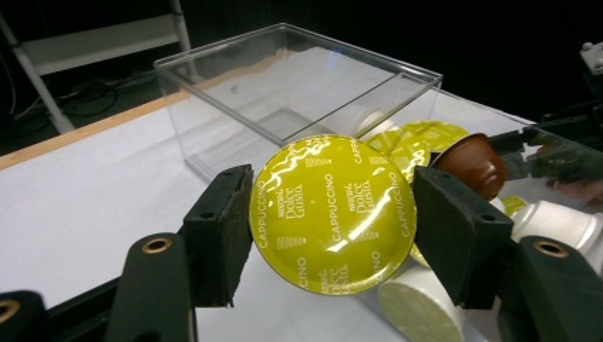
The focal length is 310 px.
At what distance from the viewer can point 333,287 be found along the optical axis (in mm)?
87

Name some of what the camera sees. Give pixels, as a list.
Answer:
- yellow-lidded coffee capsule (332, 213)

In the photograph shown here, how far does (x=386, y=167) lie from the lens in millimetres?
97

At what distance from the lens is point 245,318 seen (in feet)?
0.926

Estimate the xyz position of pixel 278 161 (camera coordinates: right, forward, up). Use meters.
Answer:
(-0.008, 0.100, 0.003)

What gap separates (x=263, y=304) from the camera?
29.8 centimetres

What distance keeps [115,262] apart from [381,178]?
32.1 cm

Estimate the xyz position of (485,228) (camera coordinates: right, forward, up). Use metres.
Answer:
(0.041, 0.069, -0.013)

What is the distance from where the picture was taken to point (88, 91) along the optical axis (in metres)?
1.958

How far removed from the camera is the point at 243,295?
30.2cm

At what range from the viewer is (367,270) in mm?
88

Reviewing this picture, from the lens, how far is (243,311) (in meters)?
0.288
